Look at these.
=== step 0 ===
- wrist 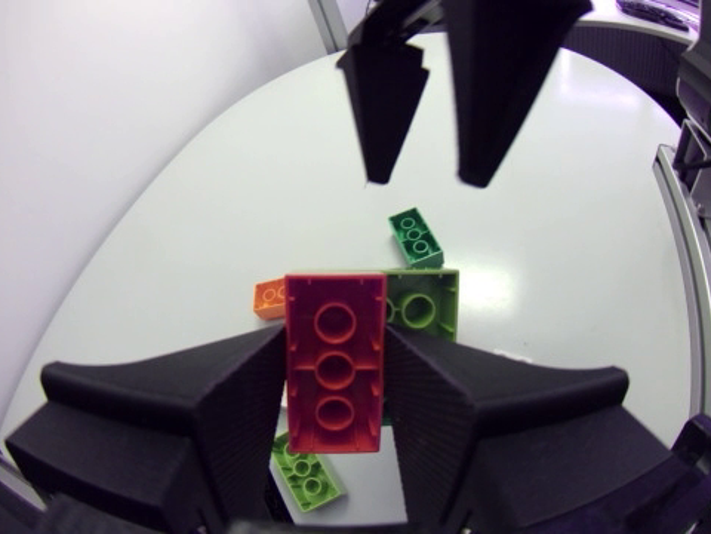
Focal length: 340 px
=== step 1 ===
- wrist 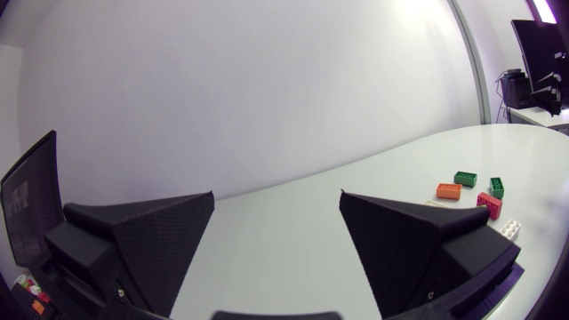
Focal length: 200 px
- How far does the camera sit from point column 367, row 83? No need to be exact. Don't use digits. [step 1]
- Seven hundred seventy millimetres.
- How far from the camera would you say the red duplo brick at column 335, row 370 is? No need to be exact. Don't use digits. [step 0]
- One hundred nine millimetres.
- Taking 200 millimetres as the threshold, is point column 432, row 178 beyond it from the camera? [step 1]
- Yes.
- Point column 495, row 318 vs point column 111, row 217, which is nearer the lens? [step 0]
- Point column 495, row 318.
